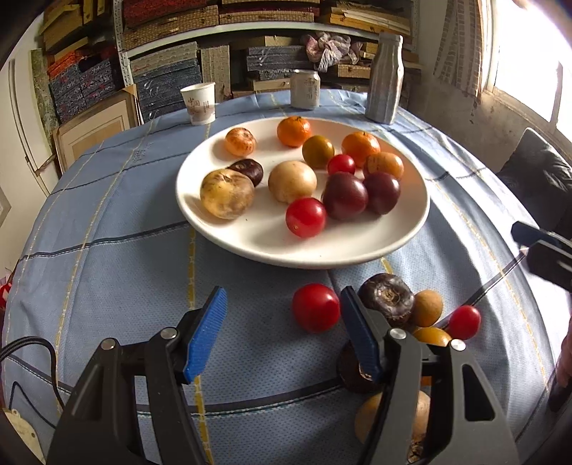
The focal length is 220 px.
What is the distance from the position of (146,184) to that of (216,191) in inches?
6.45

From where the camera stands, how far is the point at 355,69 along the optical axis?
96.9cm

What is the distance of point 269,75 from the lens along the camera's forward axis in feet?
3.32

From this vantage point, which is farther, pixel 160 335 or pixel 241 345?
pixel 241 345

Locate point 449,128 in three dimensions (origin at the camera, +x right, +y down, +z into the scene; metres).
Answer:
(1.164, -0.747, 1.072)

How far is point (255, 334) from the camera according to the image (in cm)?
13.4

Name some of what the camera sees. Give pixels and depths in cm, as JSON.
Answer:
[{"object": "loose red tomato", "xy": [315, 312], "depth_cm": 12.0}, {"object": "plate", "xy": [410, 229], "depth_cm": 14.7}]

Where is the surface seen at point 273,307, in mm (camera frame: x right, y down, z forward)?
(-7, 50, 146)

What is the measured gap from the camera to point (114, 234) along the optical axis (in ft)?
0.63

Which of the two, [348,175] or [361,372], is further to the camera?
[348,175]

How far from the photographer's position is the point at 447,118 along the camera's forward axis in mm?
1050

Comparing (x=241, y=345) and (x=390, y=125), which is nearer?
(x=241, y=345)

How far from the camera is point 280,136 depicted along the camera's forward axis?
27.1 centimetres

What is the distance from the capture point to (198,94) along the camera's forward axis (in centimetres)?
33.5

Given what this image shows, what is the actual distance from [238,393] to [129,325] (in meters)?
0.10

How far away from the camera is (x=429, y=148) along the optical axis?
0.33m

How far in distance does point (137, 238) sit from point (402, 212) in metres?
0.26

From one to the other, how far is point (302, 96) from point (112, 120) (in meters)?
1.11
